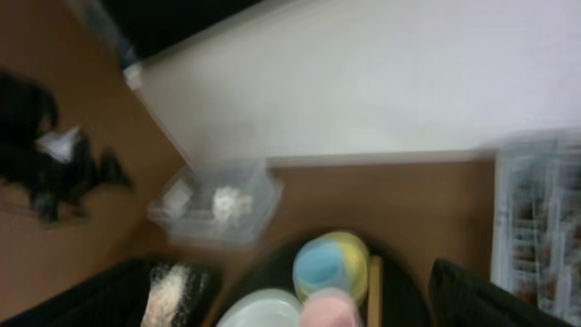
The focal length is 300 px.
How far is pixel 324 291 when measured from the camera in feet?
1.321

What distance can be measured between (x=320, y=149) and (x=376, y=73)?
0.262 metres

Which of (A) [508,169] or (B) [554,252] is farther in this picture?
(A) [508,169]

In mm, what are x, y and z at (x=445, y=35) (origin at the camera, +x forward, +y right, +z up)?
(474, 255, 205)

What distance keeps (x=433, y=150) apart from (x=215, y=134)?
633 millimetres

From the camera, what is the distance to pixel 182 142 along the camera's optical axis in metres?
1.066

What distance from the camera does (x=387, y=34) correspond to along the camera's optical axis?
0.513 metres

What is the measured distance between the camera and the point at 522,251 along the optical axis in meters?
0.398

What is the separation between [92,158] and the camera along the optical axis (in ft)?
1.475

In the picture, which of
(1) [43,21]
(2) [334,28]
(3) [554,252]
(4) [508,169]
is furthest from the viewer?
(1) [43,21]

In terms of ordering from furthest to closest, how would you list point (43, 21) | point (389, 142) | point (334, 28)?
point (43, 21) > point (389, 142) > point (334, 28)

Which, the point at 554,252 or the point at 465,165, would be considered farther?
the point at 465,165

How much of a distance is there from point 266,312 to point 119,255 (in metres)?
0.592

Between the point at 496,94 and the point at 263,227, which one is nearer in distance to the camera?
the point at 496,94

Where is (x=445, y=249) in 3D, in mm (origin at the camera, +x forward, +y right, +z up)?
(463, 249, -138)

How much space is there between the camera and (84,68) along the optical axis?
2.729 ft

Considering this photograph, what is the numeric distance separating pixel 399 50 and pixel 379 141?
212 mm

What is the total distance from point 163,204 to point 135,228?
20.8cm

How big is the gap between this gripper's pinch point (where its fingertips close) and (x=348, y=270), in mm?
387

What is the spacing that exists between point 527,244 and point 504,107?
0.235 metres

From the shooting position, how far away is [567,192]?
0.426m

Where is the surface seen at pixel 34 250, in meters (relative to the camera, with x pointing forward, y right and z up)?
(0.746, -0.647, -0.225)

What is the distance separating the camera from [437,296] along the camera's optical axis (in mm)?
90

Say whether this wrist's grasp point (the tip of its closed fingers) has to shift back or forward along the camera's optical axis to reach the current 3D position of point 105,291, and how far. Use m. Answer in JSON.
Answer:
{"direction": "back", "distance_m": 0.022}

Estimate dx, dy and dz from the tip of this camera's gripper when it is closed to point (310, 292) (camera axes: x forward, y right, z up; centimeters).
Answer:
(31.7, 3.2, -14.7)

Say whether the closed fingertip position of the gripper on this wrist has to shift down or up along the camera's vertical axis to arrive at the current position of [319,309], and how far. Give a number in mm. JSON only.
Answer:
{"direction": "down", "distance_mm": 159}

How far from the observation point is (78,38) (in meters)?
0.821
